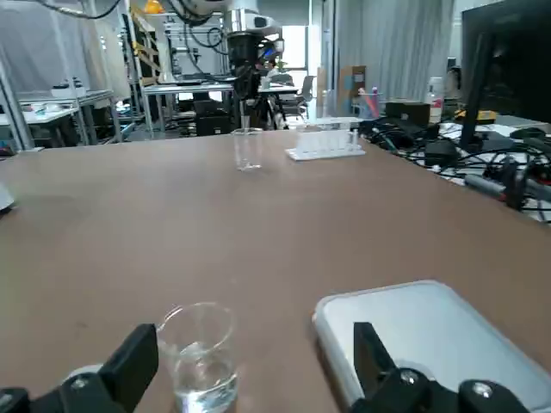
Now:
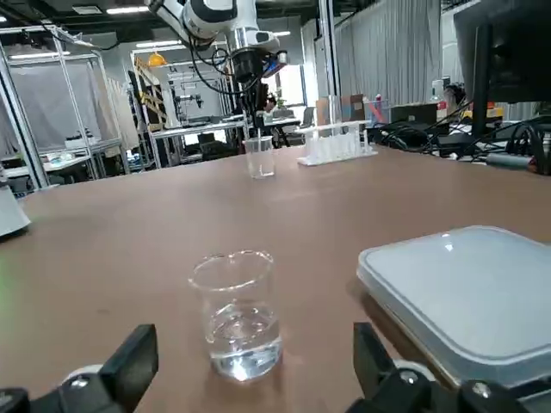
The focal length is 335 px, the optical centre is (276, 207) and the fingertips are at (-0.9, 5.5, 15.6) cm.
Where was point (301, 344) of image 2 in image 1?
[254, 385]
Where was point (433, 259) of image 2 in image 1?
[382, 317]
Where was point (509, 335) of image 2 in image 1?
out of view
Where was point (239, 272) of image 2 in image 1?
[204, 324]
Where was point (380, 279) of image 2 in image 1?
[331, 336]
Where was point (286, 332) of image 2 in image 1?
[242, 370]
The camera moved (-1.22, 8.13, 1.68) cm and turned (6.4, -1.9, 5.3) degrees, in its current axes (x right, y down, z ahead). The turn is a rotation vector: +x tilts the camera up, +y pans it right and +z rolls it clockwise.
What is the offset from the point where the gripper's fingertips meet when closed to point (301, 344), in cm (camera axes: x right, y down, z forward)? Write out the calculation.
Same point in image 1: (254, 385)
Lens distortion: small
Corrected for the turn = (254, 385) rotated by (-6.4, 1.9, -5.3) degrees = (283, 437)
Disparity in y = 437 - 344 = 93 px
Pixels from centre = 437 - 207 = 230 px
Depth = (focal length · move down - pixels from centre · move ahead) / disparity = (335 · 8.13 - 230 · 1.68) / 93 = (2723.55 - 386.4) / 93 = 2337.15 / 93 = 25.1 cm
Right of the camera = (x - centre x) · depth / focal length = (301 - 276) · 25.1 / 335 = 1.9 cm
Down from the camera = (y - centre y) · depth / focal length = (344 - 207) · 25.1 / 335 = 10.3 cm
Offset = (right, down, depth) - fingertips = (1.9, 10.3, 25.1) - (-0.9, 5.5, 15.6) = (2.8, 4.8, 9.5) cm
Would closing now pinch that exact spot? no
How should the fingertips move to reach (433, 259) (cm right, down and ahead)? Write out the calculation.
Same point in image 1: (382, 317)
Lens distortion: small
Corrected for the turn = (382, 317) rotated by (-6.4, 1.9, -5.3) degrees = (411, 350)
Disparity in y = 350 - 259 = 91 px
Pixels from centre = 350 - 207 = 143 px
Depth = (focal length · move down - pixels from centre · move ahead) / disparity = (335 · 8.13 - 143 · 1.68) / 91 = (2723.55 - 240.24) / 91 = 2483.31 / 91 = 27.3 cm
Right of the camera = (x - centre x) · depth / focal length = (433 - 276) · 27.3 / 335 = 12.8 cm
Down from the camera = (y - centre y) · depth / focal length = (259 - 207) · 27.3 / 335 = 4.2 cm
Offset = (right, down, depth) - fingertips = (12.8, 4.2, 27.3) - (-0.9, 5.5, 15.6) = (13.7, -1.3, 11.7) cm
Would closing now pinch that exact spot? no
